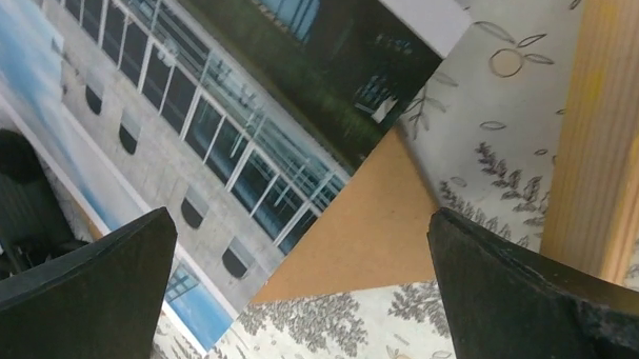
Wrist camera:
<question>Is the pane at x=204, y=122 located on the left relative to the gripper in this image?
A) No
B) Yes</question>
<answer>B) Yes</answer>
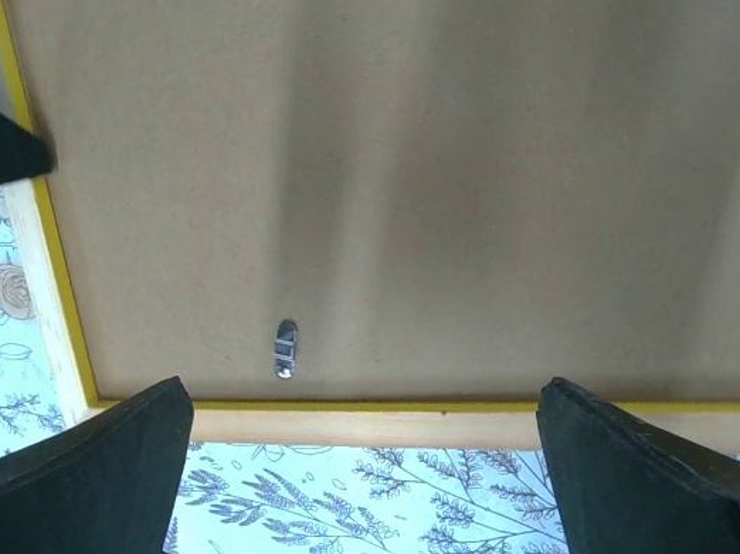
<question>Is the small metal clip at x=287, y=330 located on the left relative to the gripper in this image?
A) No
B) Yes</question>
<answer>B) Yes</answer>
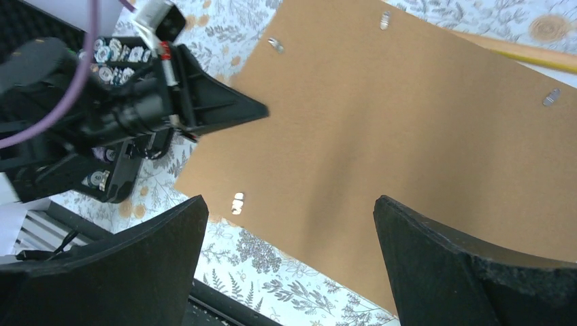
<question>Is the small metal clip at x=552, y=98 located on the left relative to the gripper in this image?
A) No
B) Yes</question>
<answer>A) No</answer>
